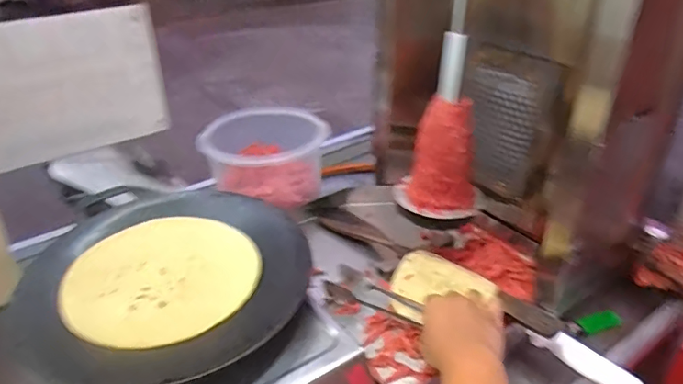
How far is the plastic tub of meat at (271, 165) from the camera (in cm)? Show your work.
Opposite edges: (197, 137), (328, 137)
Physical span ~ 23.6 cm
Span in the image = 328 - 197 = 131 px
Focal length ~ 530 px
Depth = focal length * physical span / span in the image = 530 * 23.6 / 131 = 95.5 cm
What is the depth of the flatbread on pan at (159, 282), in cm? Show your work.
Opposite edges: (59, 316), (259, 249)
Physical span ~ 25.5 cm
Span in the image = sqrt((259 - 59)**2 + (316 - 249)**2) = 211 px
Depth = focal length * physical span / span in the image = 530 * 25.5 / 211 = 64.1 cm
